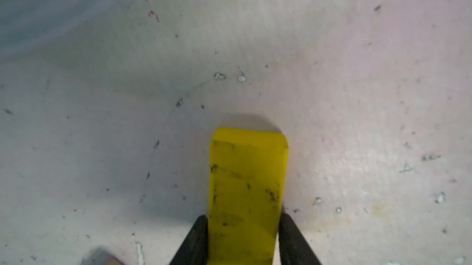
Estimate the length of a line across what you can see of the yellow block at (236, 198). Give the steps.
Real size ≈ 2.9 cm
Edge pixels: (209, 198), (281, 199)
Apparent size = sqrt((281 - 209)^2 + (199 - 198)^2) = 72 px
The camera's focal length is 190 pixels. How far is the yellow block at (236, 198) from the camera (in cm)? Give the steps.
Depth = focal length * real size / apparent size = 190 * 2.9 / 72 = 7.7 cm
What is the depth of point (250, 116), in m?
0.081
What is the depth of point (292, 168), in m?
0.085
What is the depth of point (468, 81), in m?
0.071
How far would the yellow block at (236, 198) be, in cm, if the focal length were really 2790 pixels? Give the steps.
Depth = focal length * real size / apparent size = 2790 * 2.9 / 72 = 112.4 cm
